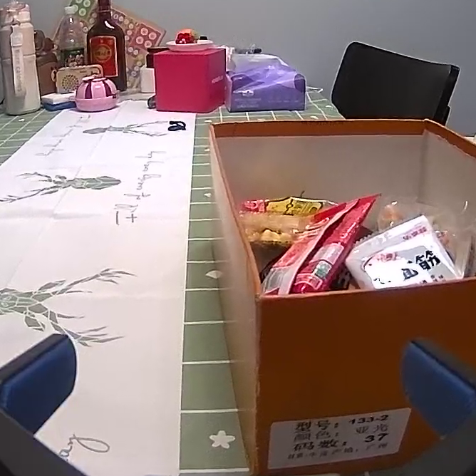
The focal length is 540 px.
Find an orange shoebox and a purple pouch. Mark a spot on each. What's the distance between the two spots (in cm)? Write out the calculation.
Orange shoebox: at (314, 363), depth ≈ 21.8 cm
Purple pouch: at (263, 83), depth ≈ 101.3 cm
Offset across the image ≈ 31.8 cm
Depth offset = 101.3 − 21.8 = 79.5 cm
Distance = √(offset across the image² + depth offset²) = √(31.8² + 79.5²) = 85.6 cm
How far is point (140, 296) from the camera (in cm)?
41.8
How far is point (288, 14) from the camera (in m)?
1.260
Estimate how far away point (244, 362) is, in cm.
26.2
